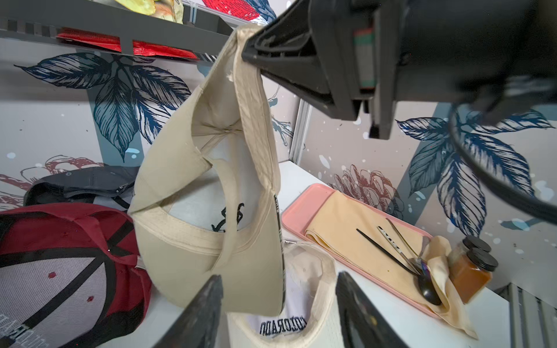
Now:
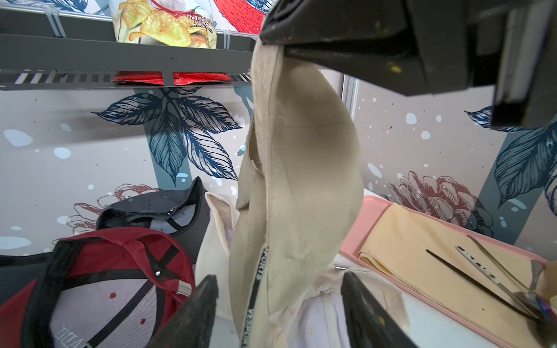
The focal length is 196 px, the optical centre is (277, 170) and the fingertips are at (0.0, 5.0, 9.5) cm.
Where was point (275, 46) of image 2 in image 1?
[254, 67]
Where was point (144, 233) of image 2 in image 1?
[96, 209]
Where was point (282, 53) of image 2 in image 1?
[258, 74]
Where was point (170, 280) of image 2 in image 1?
[127, 256]
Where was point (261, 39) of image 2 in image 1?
[242, 56]
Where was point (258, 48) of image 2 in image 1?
[239, 59]
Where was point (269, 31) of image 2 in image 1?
[250, 57]
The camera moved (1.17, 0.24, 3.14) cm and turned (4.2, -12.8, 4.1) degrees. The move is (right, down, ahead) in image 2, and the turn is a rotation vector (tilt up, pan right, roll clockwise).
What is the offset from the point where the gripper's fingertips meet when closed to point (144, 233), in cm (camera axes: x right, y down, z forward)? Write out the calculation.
In image 1: (96, 209)
Lens distortion: small
With the camera's turn undone = (96, 209) rotated by (-4.2, 12.8, -4.1) degrees = (165, 227)
Shift in x = 165 - 144 = 21 px
Pixels from centre = 165 - 277 = -112 px
Depth = (focal length * move right - pixels from centre * move ahead) / shift = (196 * 1.17 - (-112) * 3.14) / 21 = (229.32 - (-351.68)) / 21 = 581 / 21 = 27.7 cm
Right of the camera ~ -18.9 cm
Down from the camera ~ 8.4 cm
Offset = (right, down, depth) - fingertips = (-18.9, 8.4, 27.7) - (0.0, 5.0, 9.5) = (-18.9, 3.4, 18.2) cm
Between the fingers? no
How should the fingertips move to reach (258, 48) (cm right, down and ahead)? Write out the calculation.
In image 1: (239, 59)
Lens distortion: small
With the camera's turn undone = (239, 59) rotated by (-4.2, 12.8, -4.1) degrees = (277, 81)
Shift in y = 81 - 48 = 33 px
Pixels from centre = 81 - 170 = -89 px
Depth = (focal length * move down - pixels from centre * move ahead) / shift = (196 * 0.24 - (-89) * 3.14) / 33 = (47.04 - (-279.46)) / 33 = 326.5 / 33 = 9.9 cm
Right of the camera ~ -0.9 cm
Down from the camera ~ -5.8 cm
Offset = (right, down, depth) - fingertips = (-0.9, -5.8, 9.9) - (0.0, 5.0, 9.5) = (-0.9, -10.8, 0.4) cm
Between the fingers? no
